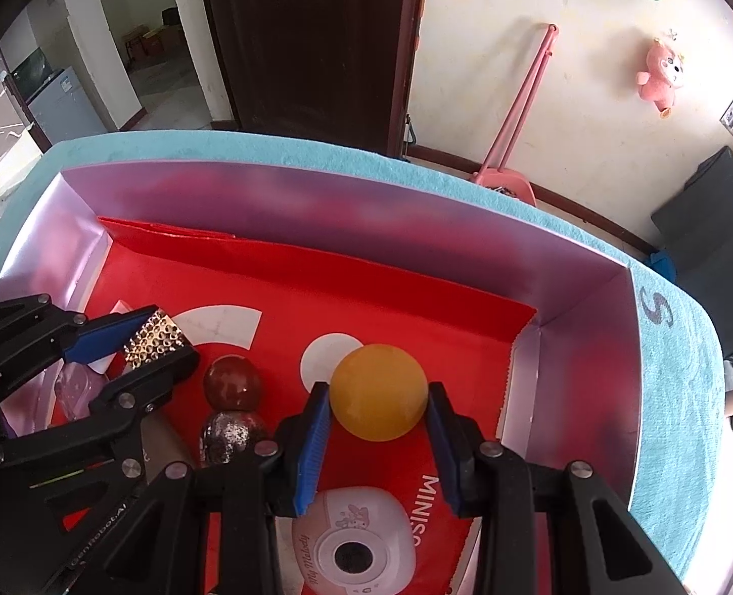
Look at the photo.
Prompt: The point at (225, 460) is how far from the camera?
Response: Looks like 95 millimetres.

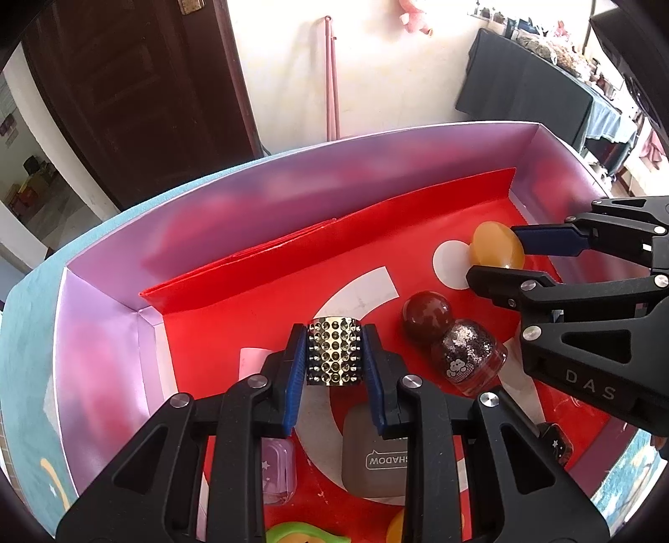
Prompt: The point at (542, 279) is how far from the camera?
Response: Looks like 82 millimetres.

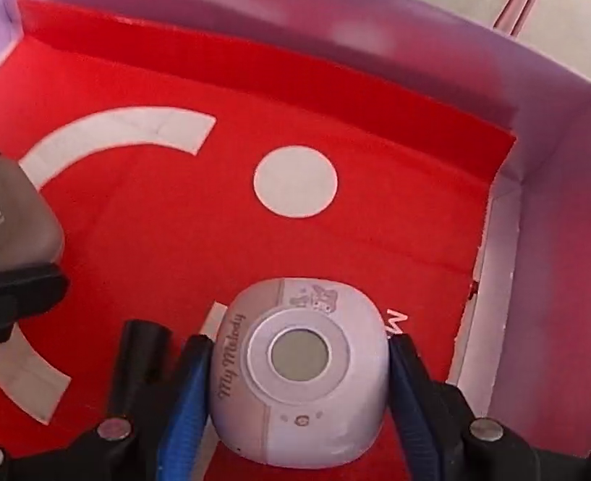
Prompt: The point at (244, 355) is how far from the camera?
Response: Looks like 103 millimetres.

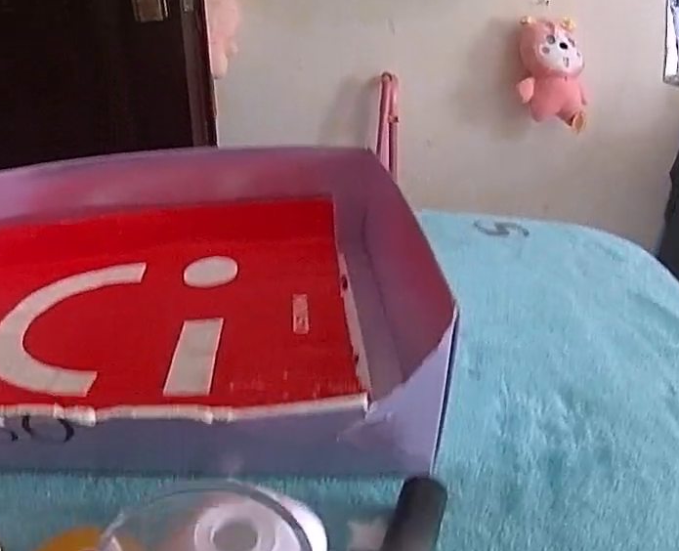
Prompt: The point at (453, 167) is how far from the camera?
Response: Looks like 1331 millimetres.

